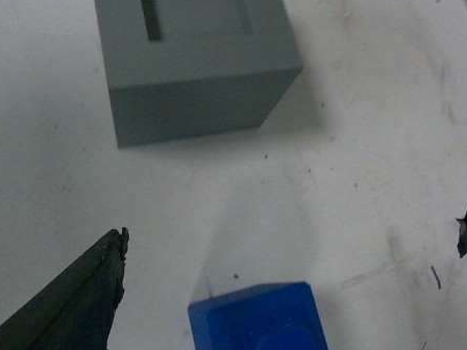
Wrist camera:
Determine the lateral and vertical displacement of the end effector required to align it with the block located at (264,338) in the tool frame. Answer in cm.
0.1 centimeters to the left and 6.6 centimeters down.
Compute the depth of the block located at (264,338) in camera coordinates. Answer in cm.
14.8 centimeters.
